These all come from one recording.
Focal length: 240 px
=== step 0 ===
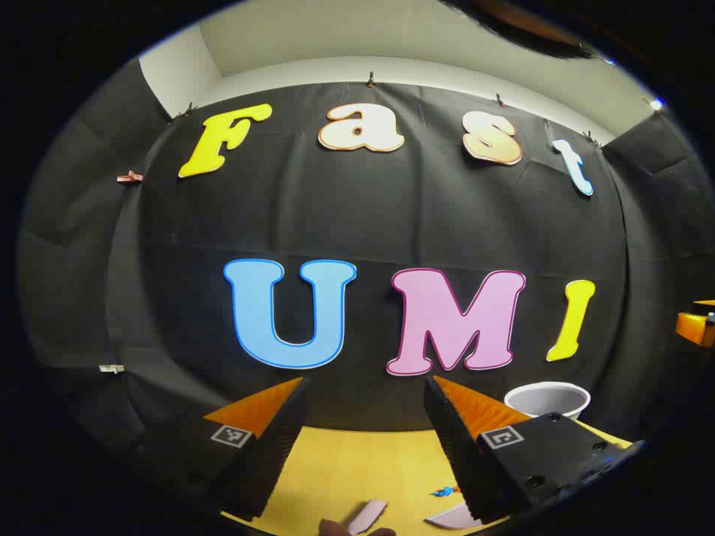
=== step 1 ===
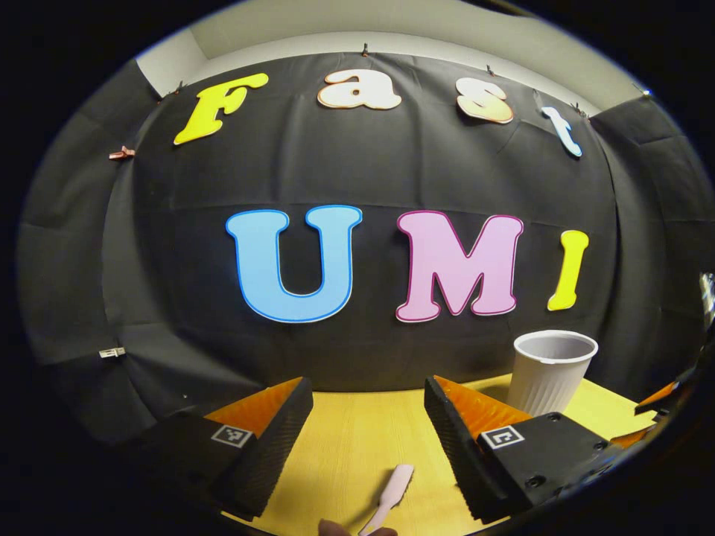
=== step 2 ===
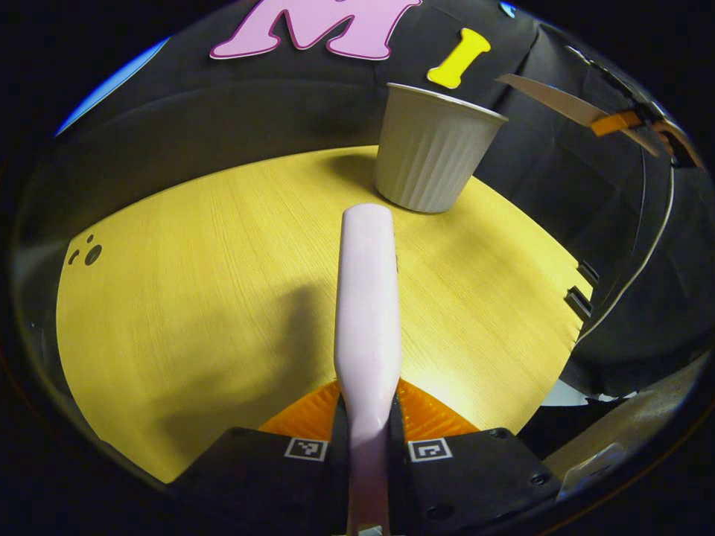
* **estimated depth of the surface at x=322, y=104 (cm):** 40
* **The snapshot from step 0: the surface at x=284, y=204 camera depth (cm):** 50
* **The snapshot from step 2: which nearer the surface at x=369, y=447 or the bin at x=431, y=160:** surface at x=369, y=447
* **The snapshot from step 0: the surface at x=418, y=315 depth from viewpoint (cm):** 49
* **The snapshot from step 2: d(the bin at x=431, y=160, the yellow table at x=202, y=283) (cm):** 37
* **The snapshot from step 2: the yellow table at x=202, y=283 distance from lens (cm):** 25
